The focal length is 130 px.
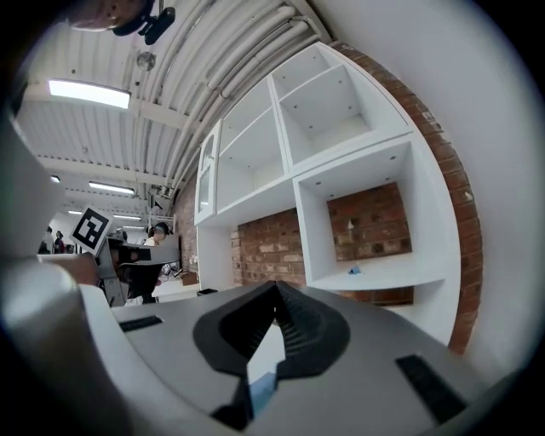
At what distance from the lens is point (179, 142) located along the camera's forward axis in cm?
131.4

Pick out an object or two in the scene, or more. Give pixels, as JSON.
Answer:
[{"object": "book", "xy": [261, 389]}]

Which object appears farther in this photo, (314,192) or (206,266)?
(206,266)

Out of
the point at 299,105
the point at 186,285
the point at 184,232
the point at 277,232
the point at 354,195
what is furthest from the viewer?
the point at 184,232

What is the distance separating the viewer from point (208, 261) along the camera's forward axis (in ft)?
2.374

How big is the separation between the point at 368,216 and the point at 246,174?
666mm

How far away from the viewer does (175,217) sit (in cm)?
277.0

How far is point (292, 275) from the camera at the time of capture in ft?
2.033

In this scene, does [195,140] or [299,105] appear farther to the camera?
[195,140]

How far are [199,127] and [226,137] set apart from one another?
1005 millimetres

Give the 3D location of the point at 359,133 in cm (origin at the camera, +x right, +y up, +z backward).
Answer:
(33.4, 33.9, -39.8)

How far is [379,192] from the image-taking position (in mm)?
403

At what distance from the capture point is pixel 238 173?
2.292 ft

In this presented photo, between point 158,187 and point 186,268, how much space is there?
8.380 ft

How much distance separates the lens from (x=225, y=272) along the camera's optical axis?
0.788 meters

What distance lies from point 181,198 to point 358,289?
3.243m

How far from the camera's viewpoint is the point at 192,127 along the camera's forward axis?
132.7 cm

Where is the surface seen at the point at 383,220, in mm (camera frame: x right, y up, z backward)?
(398, -6, -390)
